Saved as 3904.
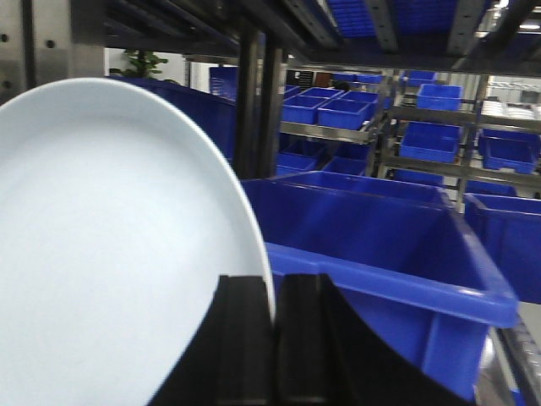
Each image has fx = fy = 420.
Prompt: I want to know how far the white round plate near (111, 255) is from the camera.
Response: 17.5 cm

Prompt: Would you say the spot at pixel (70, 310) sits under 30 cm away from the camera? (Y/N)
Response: Y

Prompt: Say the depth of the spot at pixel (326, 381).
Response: 7.8 cm

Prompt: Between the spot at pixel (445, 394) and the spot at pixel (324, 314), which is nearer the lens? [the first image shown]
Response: the spot at pixel (445, 394)

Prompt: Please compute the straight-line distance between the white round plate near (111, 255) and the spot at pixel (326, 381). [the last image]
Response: 12.4 cm

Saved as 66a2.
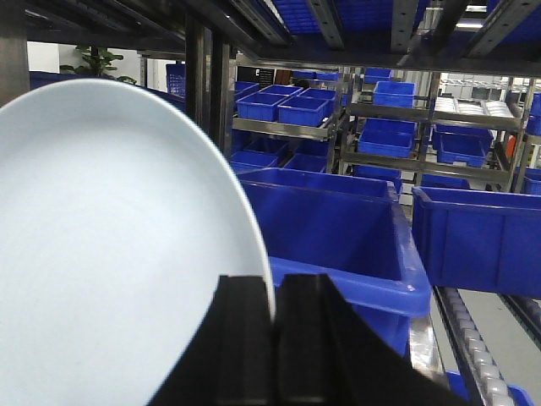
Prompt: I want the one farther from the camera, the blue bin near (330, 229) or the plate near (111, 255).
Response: the blue bin

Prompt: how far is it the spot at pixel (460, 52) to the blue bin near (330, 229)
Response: 53.1 cm

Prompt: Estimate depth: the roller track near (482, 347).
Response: 56.7 cm

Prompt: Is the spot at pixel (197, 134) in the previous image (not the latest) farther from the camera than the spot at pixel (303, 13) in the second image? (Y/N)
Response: N

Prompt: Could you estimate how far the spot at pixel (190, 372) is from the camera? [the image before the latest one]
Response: 7.7 cm

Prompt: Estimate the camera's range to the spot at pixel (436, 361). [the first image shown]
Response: 29.5 cm

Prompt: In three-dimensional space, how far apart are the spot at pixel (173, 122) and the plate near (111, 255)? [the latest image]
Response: 6.2 cm

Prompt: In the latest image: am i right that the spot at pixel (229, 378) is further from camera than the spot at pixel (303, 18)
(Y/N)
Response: N

